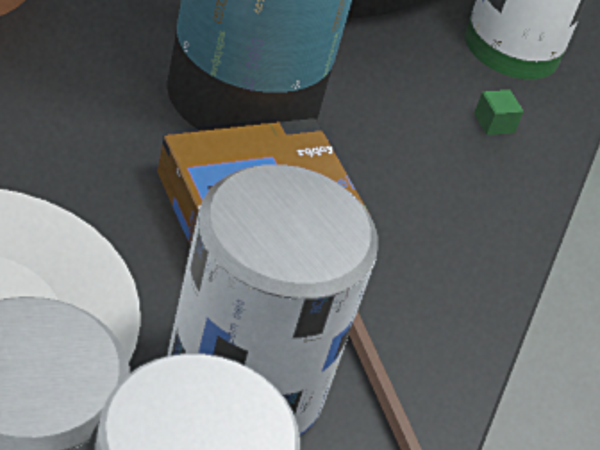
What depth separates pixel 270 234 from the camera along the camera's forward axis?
53.0cm

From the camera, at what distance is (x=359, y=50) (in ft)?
2.661

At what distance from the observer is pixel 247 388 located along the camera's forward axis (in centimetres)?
42.2

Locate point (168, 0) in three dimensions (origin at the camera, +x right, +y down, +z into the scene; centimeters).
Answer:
(-7.9, -13.6, 80.6)

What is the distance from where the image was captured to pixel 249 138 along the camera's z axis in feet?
2.274

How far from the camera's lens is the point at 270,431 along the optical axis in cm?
41.3

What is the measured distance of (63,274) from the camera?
2.066ft

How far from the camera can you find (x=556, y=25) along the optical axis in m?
0.798

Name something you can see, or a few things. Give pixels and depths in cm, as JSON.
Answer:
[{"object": "can", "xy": [277, 279], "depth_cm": 51.4}, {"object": "pencil", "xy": [393, 408], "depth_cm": 61.2}]

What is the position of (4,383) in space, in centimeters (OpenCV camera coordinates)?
(-9.6, 5.1, 44.2)

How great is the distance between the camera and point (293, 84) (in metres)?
0.704
